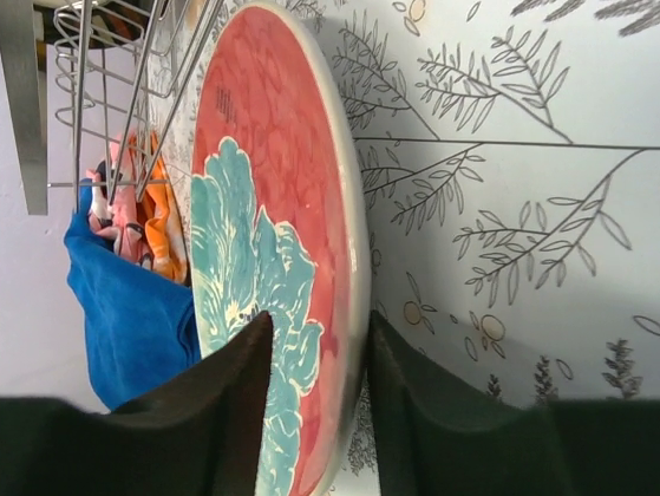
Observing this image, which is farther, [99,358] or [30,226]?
[30,226]

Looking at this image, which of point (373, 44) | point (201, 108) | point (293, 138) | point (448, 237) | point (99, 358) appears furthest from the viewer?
point (99, 358)

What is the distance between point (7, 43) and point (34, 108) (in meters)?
0.050

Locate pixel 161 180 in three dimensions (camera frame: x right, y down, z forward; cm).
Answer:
(-17.7, -7.1, 48.4)

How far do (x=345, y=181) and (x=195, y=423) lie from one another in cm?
7.9

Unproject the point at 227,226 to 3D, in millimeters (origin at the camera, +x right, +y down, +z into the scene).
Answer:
(-61, -13, 277)

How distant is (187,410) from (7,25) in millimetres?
197

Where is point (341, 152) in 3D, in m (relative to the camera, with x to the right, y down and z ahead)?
(0.003, -0.026, 0.127)

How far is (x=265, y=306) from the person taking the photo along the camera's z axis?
0.233 meters

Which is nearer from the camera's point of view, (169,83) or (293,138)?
(293,138)

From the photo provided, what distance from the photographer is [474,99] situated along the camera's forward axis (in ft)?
0.421

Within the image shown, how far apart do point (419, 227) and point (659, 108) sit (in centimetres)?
7.3

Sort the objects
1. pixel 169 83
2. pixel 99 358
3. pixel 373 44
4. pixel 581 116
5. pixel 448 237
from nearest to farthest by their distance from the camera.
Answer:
pixel 581 116, pixel 448 237, pixel 373 44, pixel 169 83, pixel 99 358

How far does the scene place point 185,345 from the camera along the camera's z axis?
1.317ft

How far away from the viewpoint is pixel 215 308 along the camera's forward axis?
29.2 cm

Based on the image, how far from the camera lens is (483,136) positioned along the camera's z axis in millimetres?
126

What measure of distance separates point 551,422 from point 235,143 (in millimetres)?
232

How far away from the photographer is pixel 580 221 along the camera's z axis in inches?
4.09

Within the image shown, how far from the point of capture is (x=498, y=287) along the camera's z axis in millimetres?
124

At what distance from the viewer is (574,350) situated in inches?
4.20

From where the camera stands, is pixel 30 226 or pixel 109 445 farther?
pixel 30 226

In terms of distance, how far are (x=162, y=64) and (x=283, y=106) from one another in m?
0.355

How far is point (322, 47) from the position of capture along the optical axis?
19.7 cm
